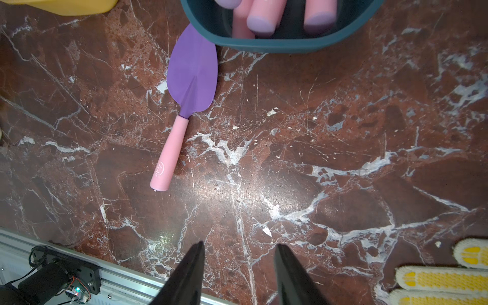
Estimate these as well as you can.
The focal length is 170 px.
fingertips past the blue box @ (263,43) after moving the gripper 60 mm forward? Yes or no?
No.
Getting the purple shovel @ (182,124) to the blue box @ (263,43) means moving it which way on screen, right or left?
Right.
Does the blue box @ (263,43) have to move farther from or closer to the camera to get to the purple shovel @ (182,124)?
Farther.
Compared with the purple shovel @ (182,124), is the blue box @ (263,43) down or up in the picture?
Up.
